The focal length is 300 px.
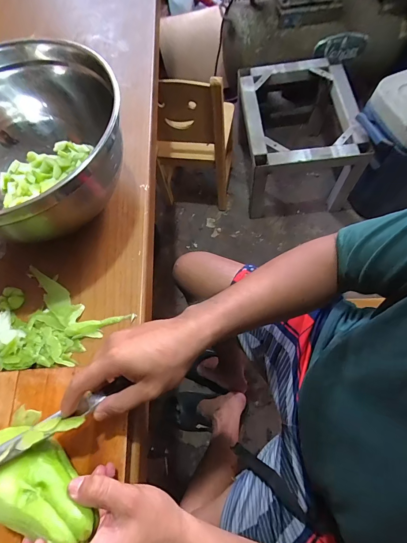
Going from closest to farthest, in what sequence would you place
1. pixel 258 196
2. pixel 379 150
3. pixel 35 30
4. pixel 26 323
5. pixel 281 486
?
pixel 26 323, pixel 281 486, pixel 35 30, pixel 379 150, pixel 258 196

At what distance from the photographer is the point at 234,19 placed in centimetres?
132.2

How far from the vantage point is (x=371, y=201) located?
50.62 inches

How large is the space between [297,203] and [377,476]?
1265 mm

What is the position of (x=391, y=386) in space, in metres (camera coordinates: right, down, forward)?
(0.179, 0.109, 0.288)

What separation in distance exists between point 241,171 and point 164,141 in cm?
54.5

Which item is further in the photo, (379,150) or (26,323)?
(379,150)

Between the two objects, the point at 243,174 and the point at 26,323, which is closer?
the point at 26,323

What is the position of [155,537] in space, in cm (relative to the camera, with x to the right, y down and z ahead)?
(-4.3, 24.0, 27.3)

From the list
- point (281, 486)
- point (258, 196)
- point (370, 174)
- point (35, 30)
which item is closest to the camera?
point (281, 486)

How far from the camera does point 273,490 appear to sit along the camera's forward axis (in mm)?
496

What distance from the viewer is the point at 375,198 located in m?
1.272

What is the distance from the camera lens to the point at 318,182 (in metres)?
1.432

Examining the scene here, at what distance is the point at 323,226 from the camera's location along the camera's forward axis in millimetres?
1353

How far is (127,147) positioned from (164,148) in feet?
1.834

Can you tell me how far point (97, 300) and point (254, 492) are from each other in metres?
0.433

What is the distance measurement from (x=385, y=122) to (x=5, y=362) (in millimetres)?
1217

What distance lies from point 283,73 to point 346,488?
1.428 meters

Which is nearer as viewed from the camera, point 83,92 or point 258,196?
point 83,92

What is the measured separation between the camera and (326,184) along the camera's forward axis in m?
1.445

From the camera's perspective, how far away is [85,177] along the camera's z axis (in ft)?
1.477

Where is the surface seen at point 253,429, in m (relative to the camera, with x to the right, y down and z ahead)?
(0.177, 0.559, 1.070)

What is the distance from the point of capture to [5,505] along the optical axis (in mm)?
270
